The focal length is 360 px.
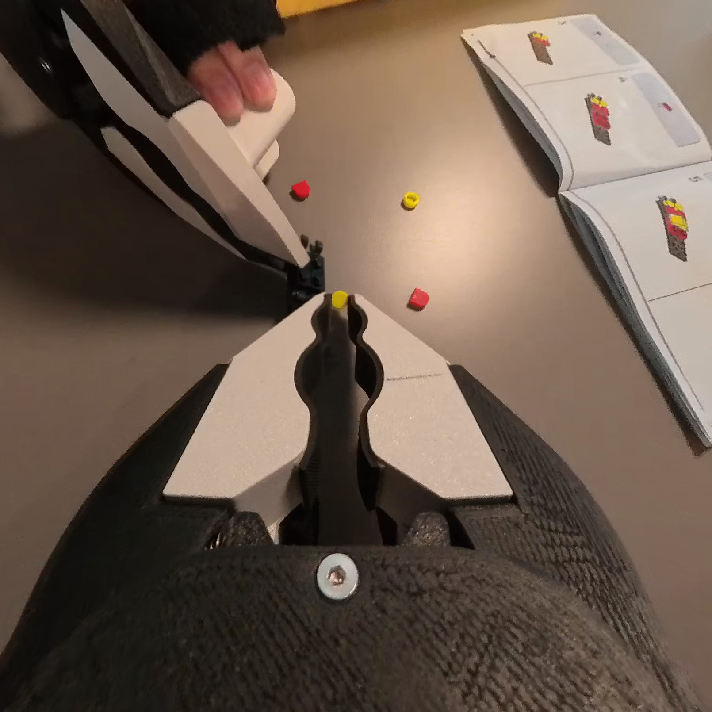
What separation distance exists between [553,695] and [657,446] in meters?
0.158

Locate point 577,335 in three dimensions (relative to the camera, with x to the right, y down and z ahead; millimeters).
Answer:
(102, -11, 171)

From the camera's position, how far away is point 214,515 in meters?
0.063

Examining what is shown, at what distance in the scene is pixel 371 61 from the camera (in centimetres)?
20.2

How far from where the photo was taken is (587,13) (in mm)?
236

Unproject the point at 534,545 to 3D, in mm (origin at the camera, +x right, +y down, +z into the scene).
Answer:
(28, 30, 61)

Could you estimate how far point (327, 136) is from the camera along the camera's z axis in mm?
184

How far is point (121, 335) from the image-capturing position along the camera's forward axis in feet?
0.476

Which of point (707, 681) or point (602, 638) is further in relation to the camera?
point (707, 681)

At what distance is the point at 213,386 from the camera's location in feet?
0.290

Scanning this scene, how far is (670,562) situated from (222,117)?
0.782 ft

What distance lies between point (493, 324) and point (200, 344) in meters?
0.131

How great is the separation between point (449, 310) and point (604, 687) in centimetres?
13.6

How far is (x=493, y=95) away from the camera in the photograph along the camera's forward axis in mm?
206

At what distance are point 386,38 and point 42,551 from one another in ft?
1.009

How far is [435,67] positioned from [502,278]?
5.70 inches

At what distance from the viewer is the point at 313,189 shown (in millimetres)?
175

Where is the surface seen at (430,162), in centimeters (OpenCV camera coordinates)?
(4.0, -10.6, 18.8)

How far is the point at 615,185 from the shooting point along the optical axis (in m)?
0.193
